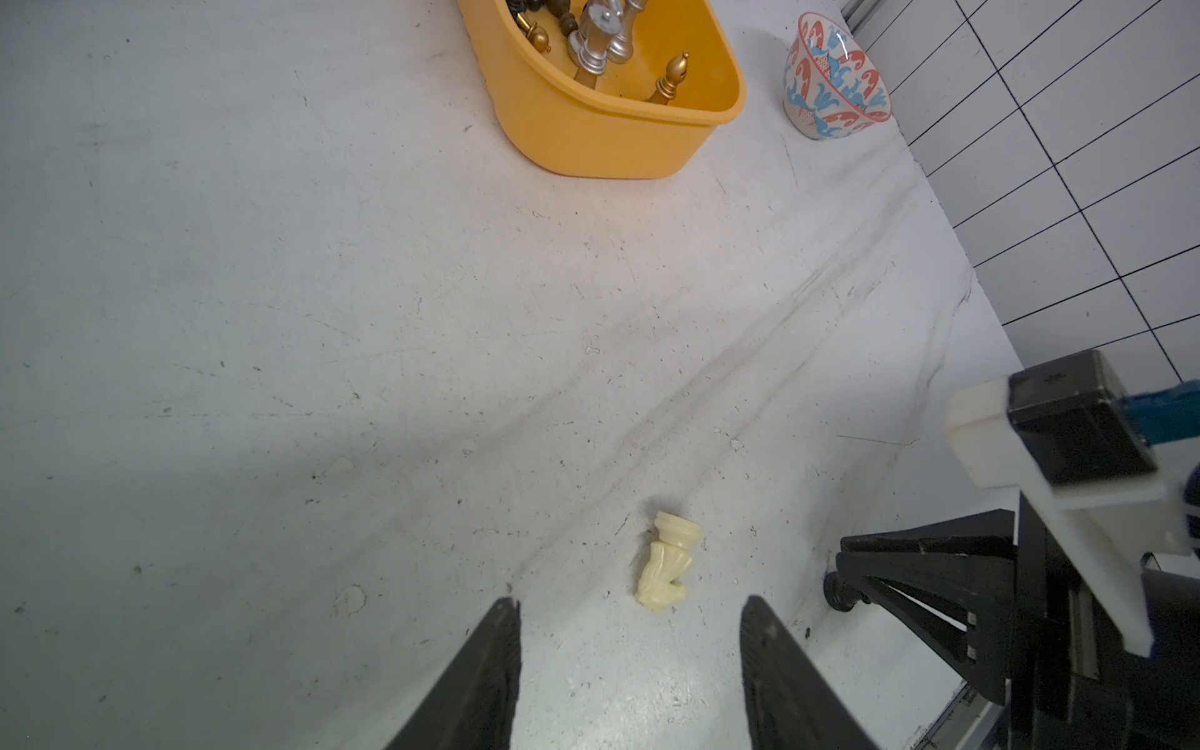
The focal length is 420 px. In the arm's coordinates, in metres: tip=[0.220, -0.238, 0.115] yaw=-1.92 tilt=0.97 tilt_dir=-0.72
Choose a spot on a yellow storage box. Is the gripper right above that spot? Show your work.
Yellow storage box: pixel (604, 136)
Spot straight below the gripper: (509, 595)
Error right in the picture ≈ 0.020 m
Error up in the picture ≈ 0.216 m
Picture right, in the arm's axes = (cos(yaw), sin(yaw)) = (cos(-1.92), sin(-1.92)) = (-0.342, -0.940)
Picture up, in the arm's axes = (-sin(yaw), cos(yaw)) = (0.940, -0.342)
Move = error right · picture right + error up · picture up = 0.020 · (-0.342, -0.940) + 0.216 · (0.940, -0.342) = (0.196, -0.093) m
New position = tip + move = (0.220, -0.238) + (0.196, -0.093) = (0.416, -0.331) m
Length of the move = √(0.196² + (-0.093)²) = 0.217 m
Lined up (within 0.02 m)? 0.217 ≥ 0.02, so no
